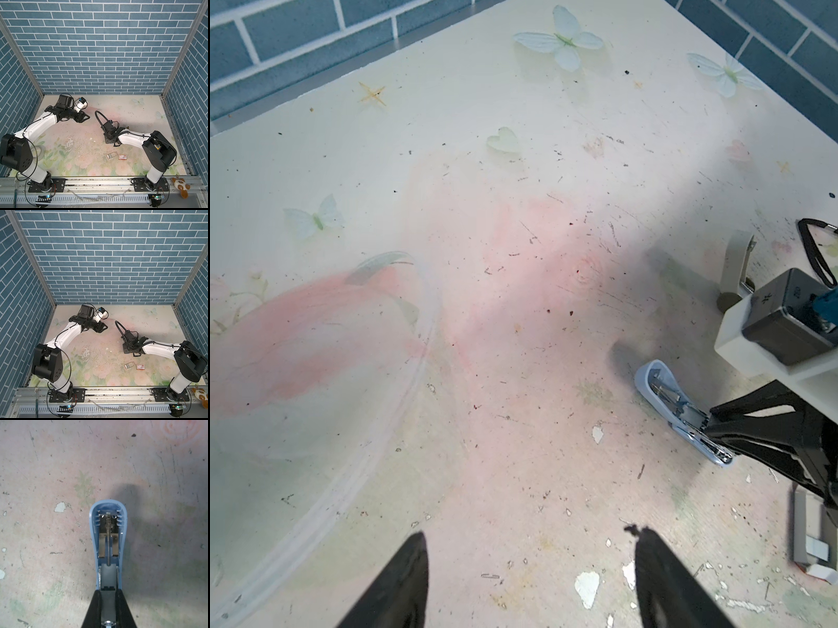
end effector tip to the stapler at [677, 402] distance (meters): 0.244
